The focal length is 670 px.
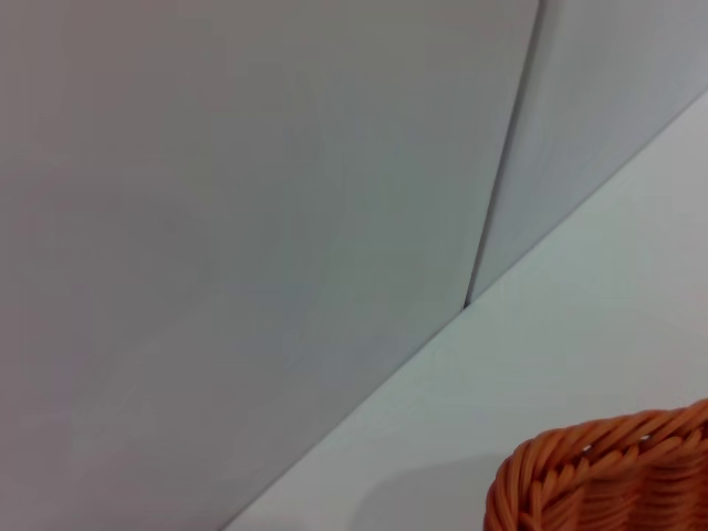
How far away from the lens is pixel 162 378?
18.5cm

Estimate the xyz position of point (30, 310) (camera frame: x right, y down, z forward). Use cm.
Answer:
(-6.5, 0.9, 14.0)

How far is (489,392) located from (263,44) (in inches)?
8.38

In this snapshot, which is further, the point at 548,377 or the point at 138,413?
the point at 548,377

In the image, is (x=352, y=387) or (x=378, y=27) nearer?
(x=378, y=27)

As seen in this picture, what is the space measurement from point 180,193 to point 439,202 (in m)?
0.125

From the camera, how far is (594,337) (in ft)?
1.102

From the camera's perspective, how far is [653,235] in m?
0.385

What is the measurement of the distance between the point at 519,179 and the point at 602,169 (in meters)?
0.116

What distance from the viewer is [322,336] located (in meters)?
0.244

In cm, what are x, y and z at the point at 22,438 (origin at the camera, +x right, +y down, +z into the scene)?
(-7.5, 4.0, 15.8)

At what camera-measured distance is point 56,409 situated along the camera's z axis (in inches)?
6.37

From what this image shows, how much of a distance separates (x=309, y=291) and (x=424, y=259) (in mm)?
70

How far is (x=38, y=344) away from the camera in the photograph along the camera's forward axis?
147 mm

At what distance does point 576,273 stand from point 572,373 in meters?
0.065

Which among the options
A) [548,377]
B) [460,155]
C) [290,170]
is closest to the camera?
[290,170]

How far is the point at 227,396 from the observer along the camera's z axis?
0.216 m

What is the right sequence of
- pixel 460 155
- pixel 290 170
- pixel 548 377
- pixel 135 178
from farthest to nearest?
1. pixel 548 377
2. pixel 460 155
3. pixel 290 170
4. pixel 135 178

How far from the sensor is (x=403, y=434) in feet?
0.979

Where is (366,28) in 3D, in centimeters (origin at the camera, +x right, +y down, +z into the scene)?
(0.5, -6.2, 17.5)

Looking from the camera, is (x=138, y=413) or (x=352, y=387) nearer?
(x=138, y=413)

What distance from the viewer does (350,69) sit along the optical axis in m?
0.179

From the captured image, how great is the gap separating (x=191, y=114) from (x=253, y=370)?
10.0cm
